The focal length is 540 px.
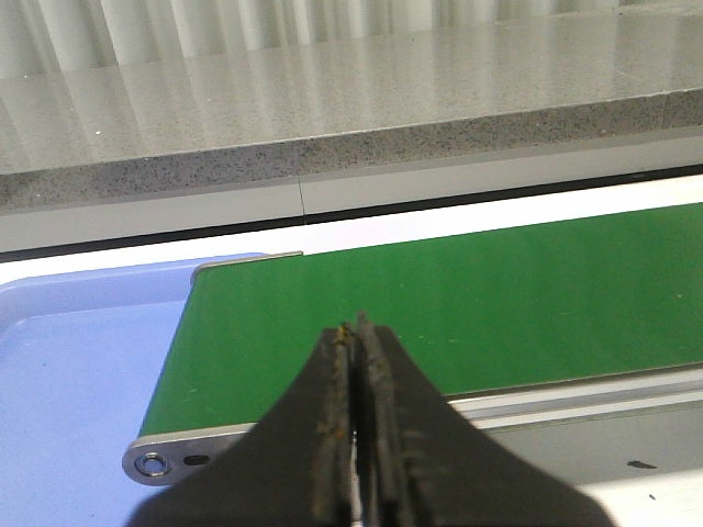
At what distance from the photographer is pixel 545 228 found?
1.218 ft

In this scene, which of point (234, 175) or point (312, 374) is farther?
point (234, 175)

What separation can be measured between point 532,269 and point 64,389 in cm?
32.8

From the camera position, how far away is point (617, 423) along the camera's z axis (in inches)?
10.25

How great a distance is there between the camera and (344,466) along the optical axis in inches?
2.85

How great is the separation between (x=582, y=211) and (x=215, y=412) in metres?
0.395

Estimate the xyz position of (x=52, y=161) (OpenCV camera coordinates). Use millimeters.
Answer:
(-300, -77, 543)

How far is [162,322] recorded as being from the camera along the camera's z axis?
0.437 m

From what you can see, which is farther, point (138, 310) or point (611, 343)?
point (138, 310)

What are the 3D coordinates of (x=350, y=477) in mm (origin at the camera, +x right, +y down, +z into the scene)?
(0, 32, 74)

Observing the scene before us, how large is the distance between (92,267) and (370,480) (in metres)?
0.512

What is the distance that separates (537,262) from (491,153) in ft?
0.808

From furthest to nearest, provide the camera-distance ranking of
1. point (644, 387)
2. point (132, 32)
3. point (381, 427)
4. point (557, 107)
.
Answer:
point (132, 32), point (557, 107), point (644, 387), point (381, 427)

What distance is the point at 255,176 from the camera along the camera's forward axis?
1.782 ft

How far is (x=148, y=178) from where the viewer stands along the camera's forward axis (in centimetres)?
53.6

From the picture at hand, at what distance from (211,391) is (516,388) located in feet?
0.485

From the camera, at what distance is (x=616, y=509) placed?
271 millimetres

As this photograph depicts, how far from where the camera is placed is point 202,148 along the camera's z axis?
0.530 m

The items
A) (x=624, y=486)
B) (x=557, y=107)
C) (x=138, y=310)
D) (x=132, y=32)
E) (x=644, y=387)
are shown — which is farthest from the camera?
(x=132, y=32)

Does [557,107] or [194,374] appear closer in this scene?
[194,374]

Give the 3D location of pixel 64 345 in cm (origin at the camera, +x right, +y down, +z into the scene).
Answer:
(-22.5, 8.3, 42.5)

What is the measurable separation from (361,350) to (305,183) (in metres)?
0.457

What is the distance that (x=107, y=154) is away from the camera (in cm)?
54.6
